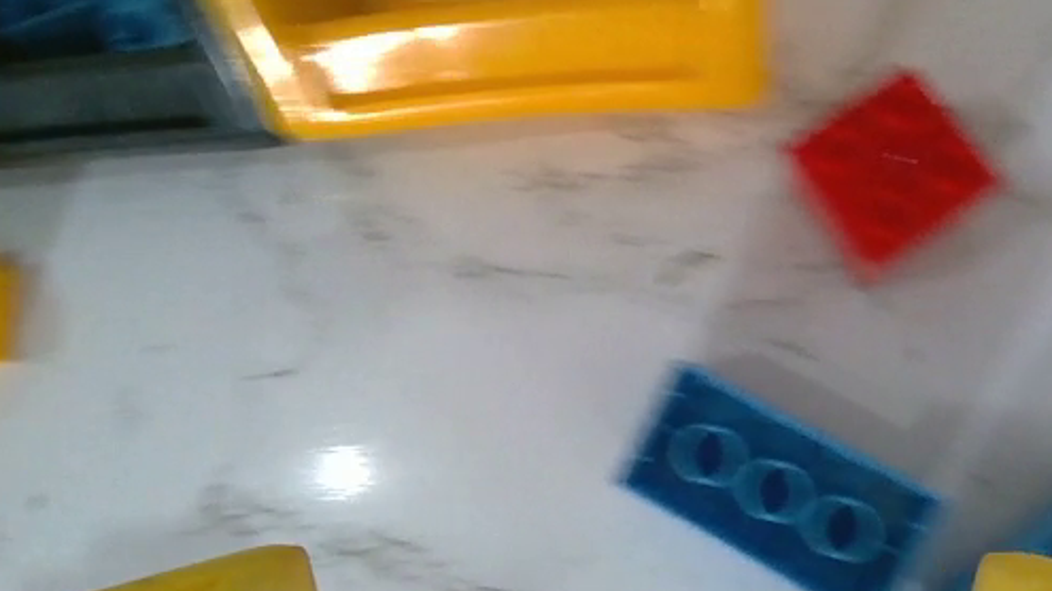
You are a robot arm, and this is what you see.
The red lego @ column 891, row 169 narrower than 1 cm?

No.

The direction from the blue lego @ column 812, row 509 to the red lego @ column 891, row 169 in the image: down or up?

Up.

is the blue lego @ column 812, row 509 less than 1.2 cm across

No.

